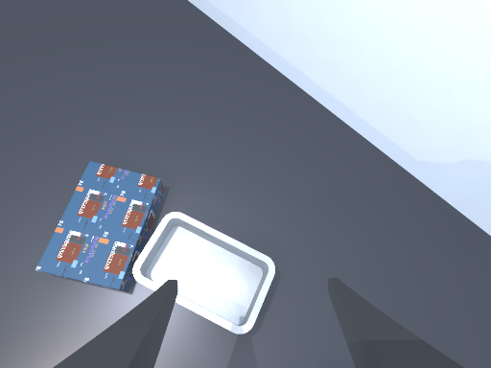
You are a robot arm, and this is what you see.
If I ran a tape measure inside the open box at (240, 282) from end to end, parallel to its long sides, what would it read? 14.0 cm
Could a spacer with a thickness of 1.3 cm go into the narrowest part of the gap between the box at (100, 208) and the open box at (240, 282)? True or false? false
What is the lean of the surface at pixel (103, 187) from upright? 90 degrees
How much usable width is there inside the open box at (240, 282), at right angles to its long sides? 8.0 cm
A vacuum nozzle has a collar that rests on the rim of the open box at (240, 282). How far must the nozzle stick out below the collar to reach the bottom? 4.0 cm
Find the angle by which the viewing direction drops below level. 65 degrees
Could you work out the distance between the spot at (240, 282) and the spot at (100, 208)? 20.4 cm
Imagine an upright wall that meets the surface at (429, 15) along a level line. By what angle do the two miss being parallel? 0 degrees
